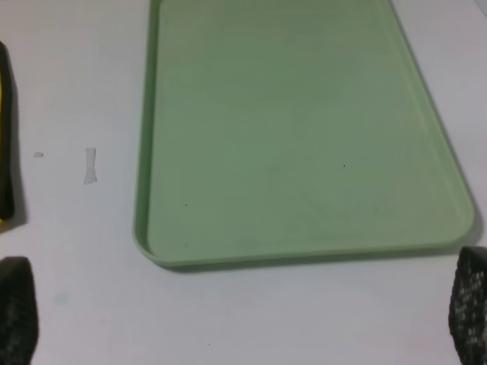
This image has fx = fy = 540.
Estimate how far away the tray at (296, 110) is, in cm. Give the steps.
Real span: about 27.5 cm
Opposite edges: (142, 127), (433, 105)
Span in pixels = sqrt((433 - 142)^2 + (127 - 105)^2) = 292 px
Distance from the camera = focal length * real span / span in pixels = 540 * 27.5 / 292 = 50.9 cm
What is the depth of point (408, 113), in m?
0.517
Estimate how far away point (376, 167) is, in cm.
47.7
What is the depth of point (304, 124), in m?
0.512
